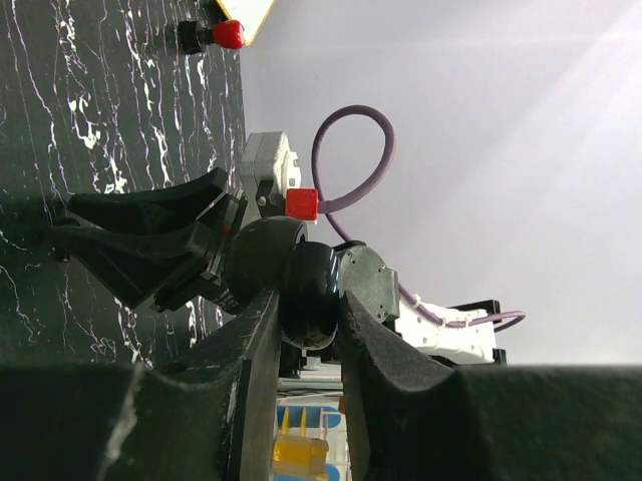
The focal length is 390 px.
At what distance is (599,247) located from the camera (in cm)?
85.5

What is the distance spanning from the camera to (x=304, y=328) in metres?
0.14

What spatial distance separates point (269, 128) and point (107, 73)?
524 mm

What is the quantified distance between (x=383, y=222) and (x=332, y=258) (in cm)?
76.2

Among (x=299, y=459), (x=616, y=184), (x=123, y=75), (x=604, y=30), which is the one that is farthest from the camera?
(x=299, y=459)

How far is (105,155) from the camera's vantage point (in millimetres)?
345

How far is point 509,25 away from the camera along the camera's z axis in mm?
762

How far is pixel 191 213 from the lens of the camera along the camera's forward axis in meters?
0.29

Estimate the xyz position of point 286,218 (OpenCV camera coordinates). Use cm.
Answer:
(-1.1, -1.0, 16.6)

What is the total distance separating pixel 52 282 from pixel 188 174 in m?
0.27

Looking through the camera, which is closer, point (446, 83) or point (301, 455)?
point (446, 83)

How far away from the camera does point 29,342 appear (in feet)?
0.85

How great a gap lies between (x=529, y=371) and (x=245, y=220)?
24.6 centimetres

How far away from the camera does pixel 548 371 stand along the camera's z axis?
1.36 inches

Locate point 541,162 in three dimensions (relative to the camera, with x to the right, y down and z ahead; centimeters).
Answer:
(47.8, -16.9, 81.8)

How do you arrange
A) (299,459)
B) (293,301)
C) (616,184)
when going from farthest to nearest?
1. (299,459)
2. (616,184)
3. (293,301)

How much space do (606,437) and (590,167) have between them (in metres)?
0.97

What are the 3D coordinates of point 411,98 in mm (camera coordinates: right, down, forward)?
(205, -303, 819)

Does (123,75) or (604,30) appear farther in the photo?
(604,30)

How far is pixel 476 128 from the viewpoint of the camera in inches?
32.15

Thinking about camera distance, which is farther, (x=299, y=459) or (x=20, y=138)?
(x=299, y=459)

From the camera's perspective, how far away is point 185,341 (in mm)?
506

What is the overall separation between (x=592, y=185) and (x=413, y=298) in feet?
2.18
